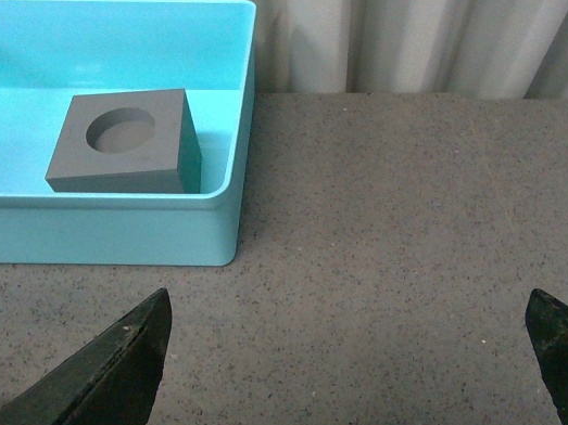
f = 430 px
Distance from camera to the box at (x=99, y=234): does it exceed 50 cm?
No
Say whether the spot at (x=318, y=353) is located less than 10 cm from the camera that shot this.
No
